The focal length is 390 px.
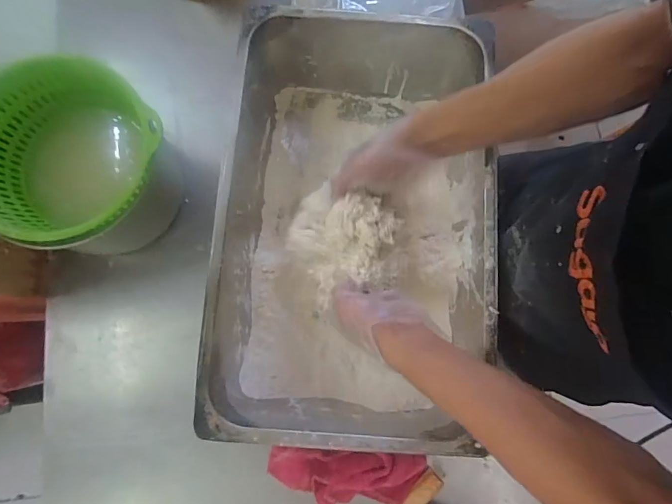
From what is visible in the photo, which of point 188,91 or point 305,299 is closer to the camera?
point 305,299

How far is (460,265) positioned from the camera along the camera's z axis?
523mm

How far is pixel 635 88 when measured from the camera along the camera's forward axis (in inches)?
14.21

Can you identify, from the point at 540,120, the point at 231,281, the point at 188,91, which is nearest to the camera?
the point at 540,120

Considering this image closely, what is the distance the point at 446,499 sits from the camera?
587 mm

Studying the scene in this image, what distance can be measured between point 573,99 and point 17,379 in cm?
90.0

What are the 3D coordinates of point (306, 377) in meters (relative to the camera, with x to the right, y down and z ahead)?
(-0.042, 0.179, 0.563)

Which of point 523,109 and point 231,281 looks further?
point 231,281

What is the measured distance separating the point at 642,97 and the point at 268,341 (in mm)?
517

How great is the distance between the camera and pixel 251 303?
576mm

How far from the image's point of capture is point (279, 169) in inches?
24.82

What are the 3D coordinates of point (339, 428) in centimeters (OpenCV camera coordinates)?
(0.4, 19.6, 43.8)

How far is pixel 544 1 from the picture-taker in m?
1.15

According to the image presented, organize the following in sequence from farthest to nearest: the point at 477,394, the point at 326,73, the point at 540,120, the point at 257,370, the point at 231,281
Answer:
the point at 326,73 > the point at 257,370 > the point at 231,281 > the point at 540,120 > the point at 477,394

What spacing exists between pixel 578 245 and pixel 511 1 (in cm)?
116.8

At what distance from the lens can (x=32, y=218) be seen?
1.692ft

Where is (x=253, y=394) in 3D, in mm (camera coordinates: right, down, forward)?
(-113, 194, 535)

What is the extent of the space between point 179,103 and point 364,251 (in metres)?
0.43

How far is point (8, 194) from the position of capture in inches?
19.95

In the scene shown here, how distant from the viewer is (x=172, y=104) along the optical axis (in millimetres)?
659

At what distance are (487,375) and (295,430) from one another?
0.693ft

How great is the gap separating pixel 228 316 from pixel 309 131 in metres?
0.32
